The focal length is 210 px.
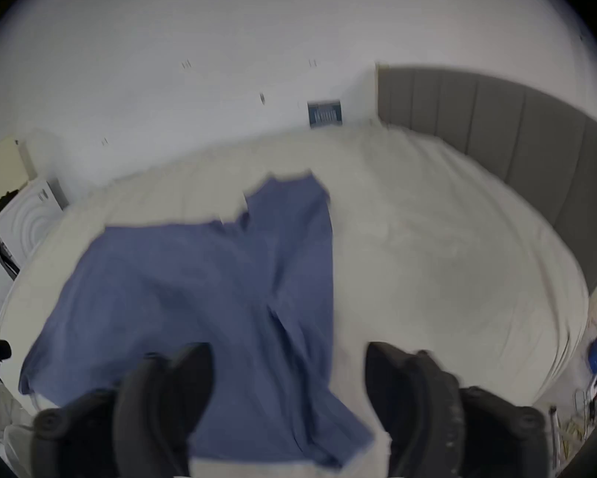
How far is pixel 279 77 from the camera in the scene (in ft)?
2.777

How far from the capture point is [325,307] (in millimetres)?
225

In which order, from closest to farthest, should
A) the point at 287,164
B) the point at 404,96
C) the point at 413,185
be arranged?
the point at 413,185
the point at 287,164
the point at 404,96

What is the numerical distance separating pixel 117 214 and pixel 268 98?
860mm

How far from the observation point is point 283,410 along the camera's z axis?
0.146m

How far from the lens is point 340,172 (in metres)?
0.473

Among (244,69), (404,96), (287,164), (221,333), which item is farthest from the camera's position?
(244,69)

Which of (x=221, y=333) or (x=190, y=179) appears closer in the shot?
(x=221, y=333)

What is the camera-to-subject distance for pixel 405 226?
0.319 meters

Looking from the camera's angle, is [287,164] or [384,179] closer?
[384,179]

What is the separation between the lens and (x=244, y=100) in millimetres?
898

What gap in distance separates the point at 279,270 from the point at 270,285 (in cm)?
2.3

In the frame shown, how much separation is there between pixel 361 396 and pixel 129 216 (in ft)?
2.149

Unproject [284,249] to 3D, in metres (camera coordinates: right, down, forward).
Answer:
(-0.019, 0.014, 0.281)

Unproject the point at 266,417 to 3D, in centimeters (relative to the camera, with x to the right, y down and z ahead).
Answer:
(-2.8, 16.2, 14.3)

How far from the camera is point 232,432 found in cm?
13.0

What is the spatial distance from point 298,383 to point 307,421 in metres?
0.038

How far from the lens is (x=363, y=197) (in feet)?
1.266

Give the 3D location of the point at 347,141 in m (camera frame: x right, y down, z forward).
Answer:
(0.170, -0.340, 0.669)

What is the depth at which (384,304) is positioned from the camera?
8.95 inches

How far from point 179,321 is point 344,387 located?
0.683 ft

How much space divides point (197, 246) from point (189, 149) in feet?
3.158

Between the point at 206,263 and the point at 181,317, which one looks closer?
the point at 181,317
